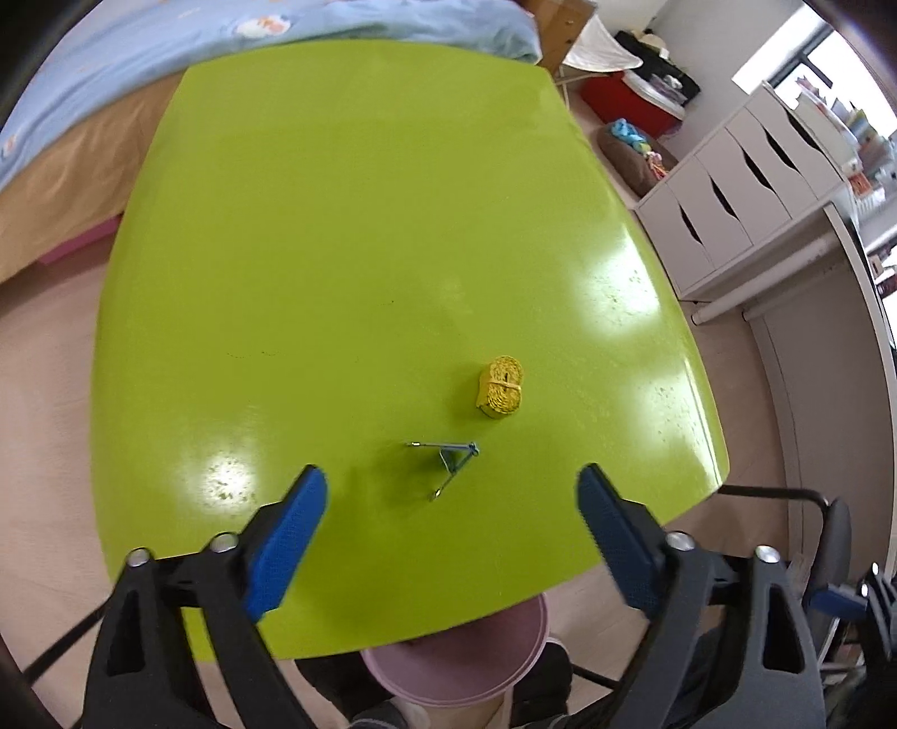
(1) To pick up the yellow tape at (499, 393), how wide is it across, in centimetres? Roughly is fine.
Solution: 2 centimetres
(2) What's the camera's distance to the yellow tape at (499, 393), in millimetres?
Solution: 165 millimetres
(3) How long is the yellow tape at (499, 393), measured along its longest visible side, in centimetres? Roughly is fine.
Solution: 3 centimetres
